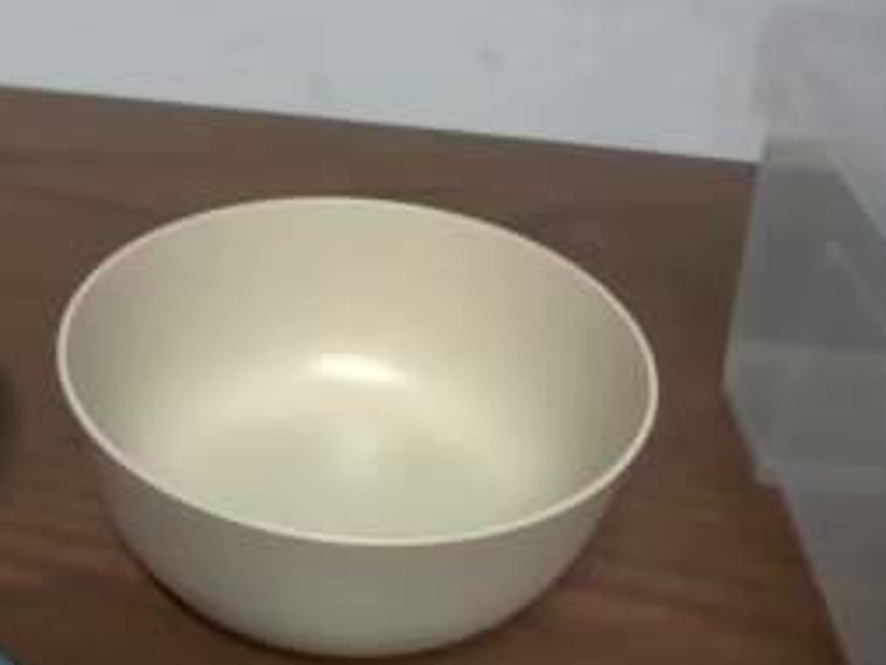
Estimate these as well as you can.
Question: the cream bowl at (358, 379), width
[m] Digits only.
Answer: 0.155

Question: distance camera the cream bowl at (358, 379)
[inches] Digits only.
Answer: 15.7

